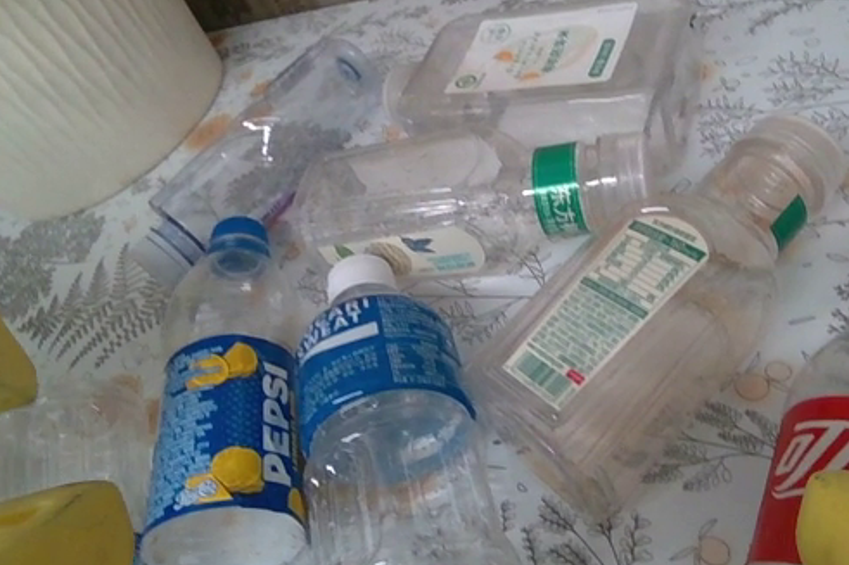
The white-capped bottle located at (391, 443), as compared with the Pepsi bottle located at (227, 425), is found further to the right in the image.
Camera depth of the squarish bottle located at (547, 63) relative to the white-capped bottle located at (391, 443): farther.
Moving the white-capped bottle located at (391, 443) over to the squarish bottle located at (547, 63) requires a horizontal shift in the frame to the right.
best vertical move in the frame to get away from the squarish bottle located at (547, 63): down
